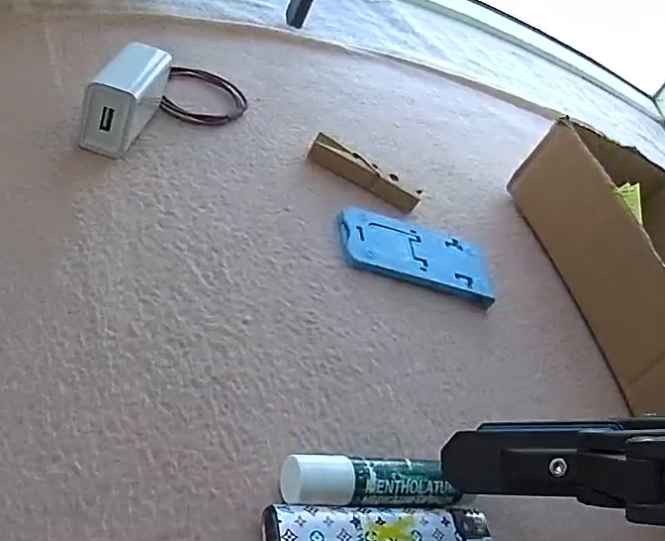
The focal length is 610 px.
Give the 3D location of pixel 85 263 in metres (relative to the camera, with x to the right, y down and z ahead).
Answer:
(-0.086, -0.005, 0.205)

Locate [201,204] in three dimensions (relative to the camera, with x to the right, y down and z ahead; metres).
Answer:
(-0.053, -0.029, 0.252)

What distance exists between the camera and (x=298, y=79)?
374 mm

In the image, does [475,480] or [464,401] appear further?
[464,401]

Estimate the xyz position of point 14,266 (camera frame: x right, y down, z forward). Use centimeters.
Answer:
(-10.8, -0.6, 19.2)

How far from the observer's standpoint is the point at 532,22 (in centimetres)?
79.3

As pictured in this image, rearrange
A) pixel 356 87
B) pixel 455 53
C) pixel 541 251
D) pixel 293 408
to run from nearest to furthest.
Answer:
1. pixel 293 408
2. pixel 541 251
3. pixel 356 87
4. pixel 455 53

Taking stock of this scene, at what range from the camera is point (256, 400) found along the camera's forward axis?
0.647ft

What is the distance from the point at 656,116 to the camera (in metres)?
0.984

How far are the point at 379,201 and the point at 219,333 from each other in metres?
0.135

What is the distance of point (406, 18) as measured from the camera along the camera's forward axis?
59.0 cm

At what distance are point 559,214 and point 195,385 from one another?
257 mm

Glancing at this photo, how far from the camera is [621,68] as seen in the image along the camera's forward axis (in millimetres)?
927

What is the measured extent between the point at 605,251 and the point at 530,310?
6.1 cm

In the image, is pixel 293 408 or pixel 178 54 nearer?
pixel 293 408

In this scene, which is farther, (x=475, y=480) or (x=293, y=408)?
(x=293, y=408)

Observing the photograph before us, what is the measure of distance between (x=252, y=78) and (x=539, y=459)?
10.72 inches

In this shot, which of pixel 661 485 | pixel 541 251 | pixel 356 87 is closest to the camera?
pixel 661 485

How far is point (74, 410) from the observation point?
16.6 cm

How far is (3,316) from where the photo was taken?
6.94 inches

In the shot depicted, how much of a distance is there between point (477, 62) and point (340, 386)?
0.488 metres

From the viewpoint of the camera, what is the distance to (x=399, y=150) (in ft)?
1.196

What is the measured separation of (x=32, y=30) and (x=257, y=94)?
0.444 ft
